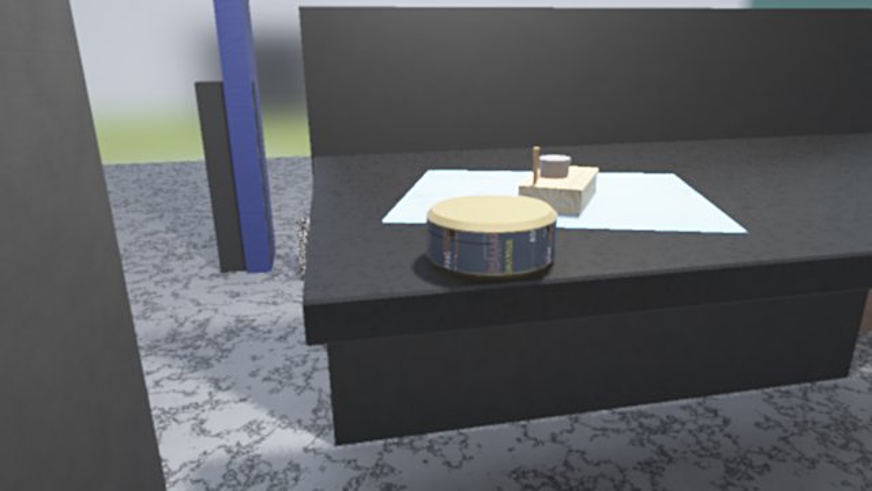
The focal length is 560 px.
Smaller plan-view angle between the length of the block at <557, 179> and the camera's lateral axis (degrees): 67
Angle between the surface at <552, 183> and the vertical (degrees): 84
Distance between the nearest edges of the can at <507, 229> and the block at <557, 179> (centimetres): 7.7
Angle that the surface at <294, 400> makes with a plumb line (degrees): 90
